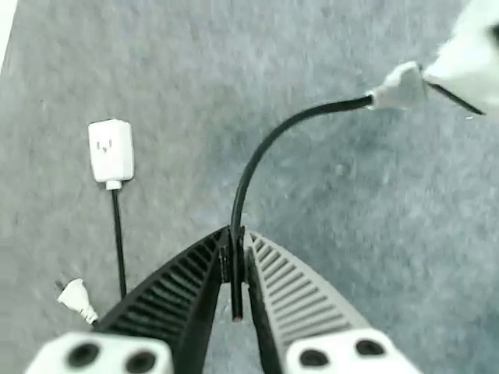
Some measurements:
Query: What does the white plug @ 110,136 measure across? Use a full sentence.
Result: The physical width of the white plug @ 110,136 comes out to 3.3 cm.
